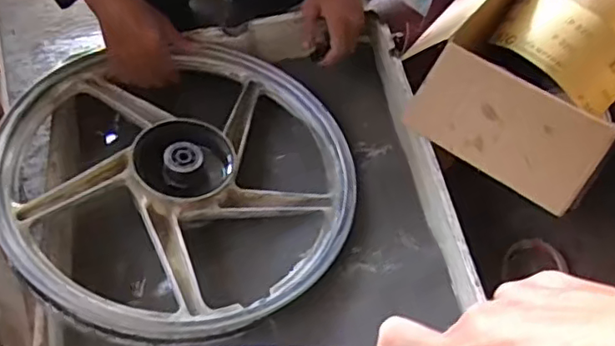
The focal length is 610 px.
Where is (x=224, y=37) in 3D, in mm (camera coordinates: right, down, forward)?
(-120, -197, 896)

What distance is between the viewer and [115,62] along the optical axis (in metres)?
0.834

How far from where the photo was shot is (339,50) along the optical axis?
0.855 metres

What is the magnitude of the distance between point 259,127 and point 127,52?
20.3 centimetres

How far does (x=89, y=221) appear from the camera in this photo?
76.2cm

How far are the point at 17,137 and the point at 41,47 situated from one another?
0.392m

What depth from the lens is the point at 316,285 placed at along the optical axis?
0.730 meters

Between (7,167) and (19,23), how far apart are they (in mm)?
491

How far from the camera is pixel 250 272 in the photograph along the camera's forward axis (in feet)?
2.451

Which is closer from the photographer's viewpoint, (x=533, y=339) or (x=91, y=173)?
(x=533, y=339)

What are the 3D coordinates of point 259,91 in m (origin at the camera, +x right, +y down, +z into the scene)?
(-0.069, -0.119, 0.894)

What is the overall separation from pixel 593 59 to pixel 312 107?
37.5 cm

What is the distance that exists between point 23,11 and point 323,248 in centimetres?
76.4

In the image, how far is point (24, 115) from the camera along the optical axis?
31.00 inches

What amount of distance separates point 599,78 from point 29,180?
0.808 metres

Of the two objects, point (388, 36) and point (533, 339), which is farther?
point (388, 36)

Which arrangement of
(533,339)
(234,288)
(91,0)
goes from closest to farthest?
(533,339) → (234,288) → (91,0)

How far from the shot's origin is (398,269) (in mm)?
718

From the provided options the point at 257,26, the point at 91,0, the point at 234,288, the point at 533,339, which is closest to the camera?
the point at 533,339

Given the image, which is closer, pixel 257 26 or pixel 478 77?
pixel 478 77

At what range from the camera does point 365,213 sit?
30.92 inches

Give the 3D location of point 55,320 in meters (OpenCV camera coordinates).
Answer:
(-0.281, 0.165, 0.687)

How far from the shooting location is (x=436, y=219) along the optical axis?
75.3 cm
